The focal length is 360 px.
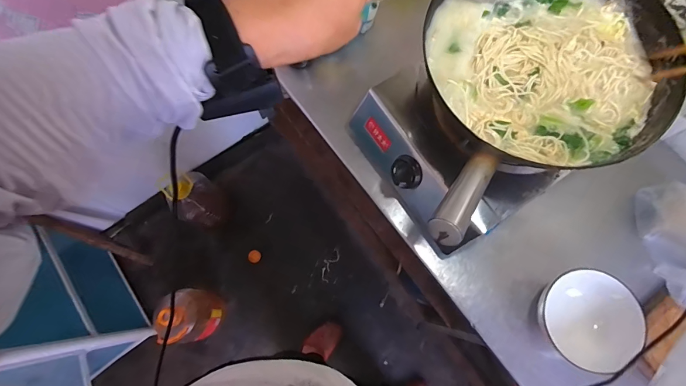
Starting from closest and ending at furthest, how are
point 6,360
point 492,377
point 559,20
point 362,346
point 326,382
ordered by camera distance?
1. point 326,382
2. point 559,20
3. point 6,360
4. point 492,377
5. point 362,346

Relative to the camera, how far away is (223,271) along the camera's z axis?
1.319m

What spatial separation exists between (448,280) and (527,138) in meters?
0.268

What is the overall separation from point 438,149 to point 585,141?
0.656 feet

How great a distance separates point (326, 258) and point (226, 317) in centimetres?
40.7

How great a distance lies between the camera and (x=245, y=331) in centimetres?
128.3

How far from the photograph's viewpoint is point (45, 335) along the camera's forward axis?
0.790 metres

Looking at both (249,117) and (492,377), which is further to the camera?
(249,117)

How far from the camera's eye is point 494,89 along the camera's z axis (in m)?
0.467

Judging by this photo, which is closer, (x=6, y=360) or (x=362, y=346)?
(x=6, y=360)

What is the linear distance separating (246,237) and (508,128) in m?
1.089

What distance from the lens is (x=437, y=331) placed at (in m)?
1.256

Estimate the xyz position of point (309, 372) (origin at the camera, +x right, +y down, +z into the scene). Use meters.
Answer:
(-0.042, 0.227, 0.459)

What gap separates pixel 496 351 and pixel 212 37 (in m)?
0.595

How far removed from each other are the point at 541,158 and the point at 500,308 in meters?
0.276

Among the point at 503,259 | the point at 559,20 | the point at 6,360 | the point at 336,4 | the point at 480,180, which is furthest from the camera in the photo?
the point at 6,360

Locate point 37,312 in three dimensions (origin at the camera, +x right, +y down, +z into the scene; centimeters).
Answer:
(-65.0, 25.3, 77.5)

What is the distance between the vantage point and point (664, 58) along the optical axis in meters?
0.461

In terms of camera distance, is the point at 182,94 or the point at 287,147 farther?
the point at 287,147

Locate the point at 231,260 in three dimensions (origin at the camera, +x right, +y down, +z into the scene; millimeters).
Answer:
(-408, 247, 1332)

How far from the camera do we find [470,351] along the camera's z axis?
3.980 feet

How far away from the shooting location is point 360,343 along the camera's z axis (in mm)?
1290

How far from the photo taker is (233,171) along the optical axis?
1359 millimetres
